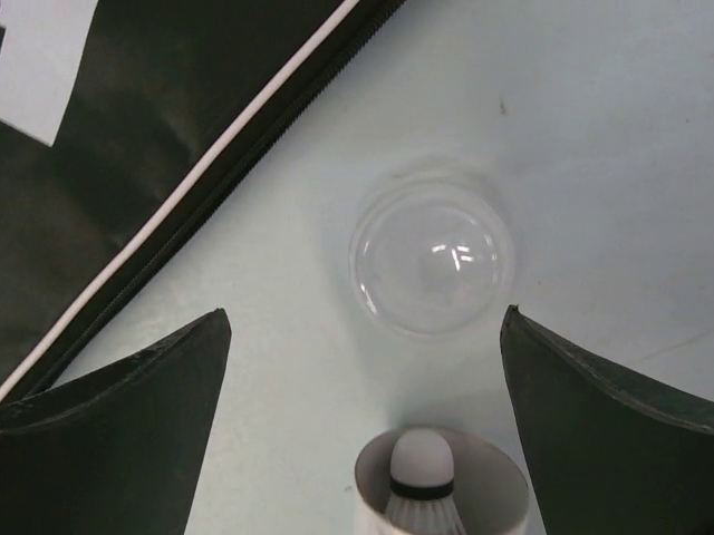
From the fingertips, the distance to the shuttlecock at (422,509) comes to 8.4cm.
